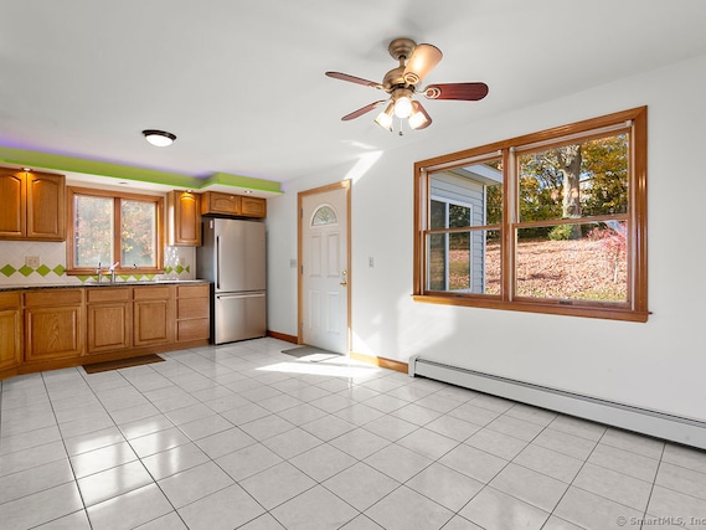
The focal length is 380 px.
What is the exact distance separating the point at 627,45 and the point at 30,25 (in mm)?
3319

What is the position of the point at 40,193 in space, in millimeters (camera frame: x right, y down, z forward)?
(-3475, -799, 4146)

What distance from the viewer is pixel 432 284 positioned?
3.89 meters

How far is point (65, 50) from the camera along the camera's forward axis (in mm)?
2201

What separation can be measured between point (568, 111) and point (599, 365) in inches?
75.0

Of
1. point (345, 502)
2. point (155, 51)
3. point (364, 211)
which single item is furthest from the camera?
point (364, 211)

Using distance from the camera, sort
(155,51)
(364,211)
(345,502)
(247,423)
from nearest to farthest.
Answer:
(345,502) → (155,51) → (247,423) → (364,211)

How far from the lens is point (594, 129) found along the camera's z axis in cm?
279

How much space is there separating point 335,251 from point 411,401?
7.30 feet

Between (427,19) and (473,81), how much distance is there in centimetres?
81

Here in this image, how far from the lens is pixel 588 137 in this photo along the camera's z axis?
2849 mm

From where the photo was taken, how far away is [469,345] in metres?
3.45

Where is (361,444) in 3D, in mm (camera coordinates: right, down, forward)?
(56, 1167, 2438)

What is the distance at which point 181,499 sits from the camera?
6.15 ft

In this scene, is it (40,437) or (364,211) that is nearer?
(40,437)

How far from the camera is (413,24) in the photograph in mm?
1972

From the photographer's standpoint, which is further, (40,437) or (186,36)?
(40,437)

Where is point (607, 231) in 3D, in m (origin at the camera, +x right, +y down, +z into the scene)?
(1.87, -0.25, 2.78)

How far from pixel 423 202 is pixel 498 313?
1333 millimetres

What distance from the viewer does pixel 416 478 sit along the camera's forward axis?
81.2 inches

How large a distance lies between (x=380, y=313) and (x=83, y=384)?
9.97ft

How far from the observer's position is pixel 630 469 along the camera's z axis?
84.3 inches

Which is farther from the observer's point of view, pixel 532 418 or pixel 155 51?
pixel 532 418
